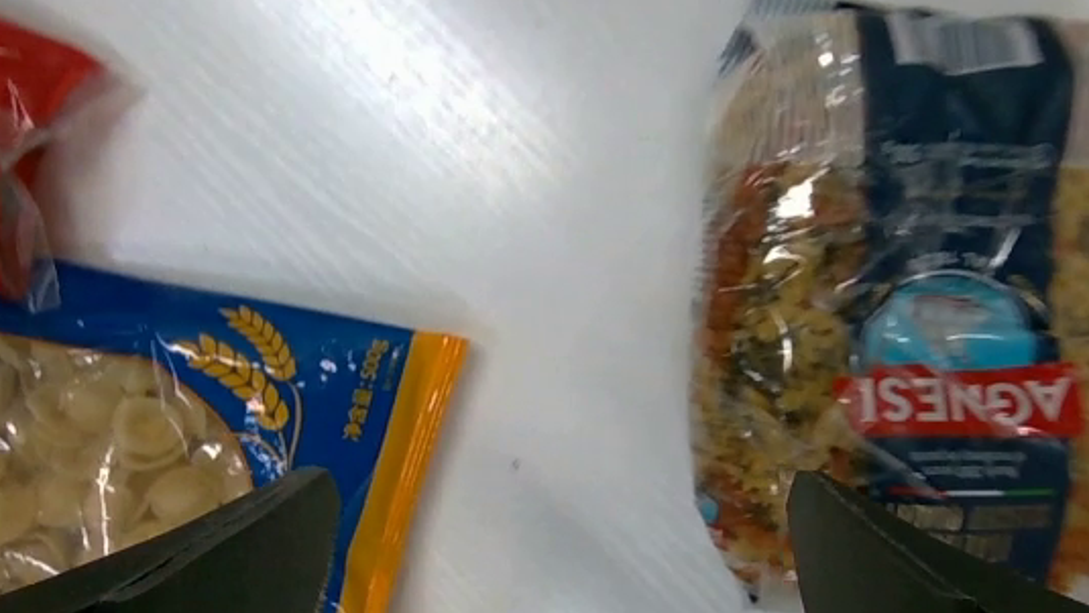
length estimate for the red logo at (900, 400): 7.0 centimeters
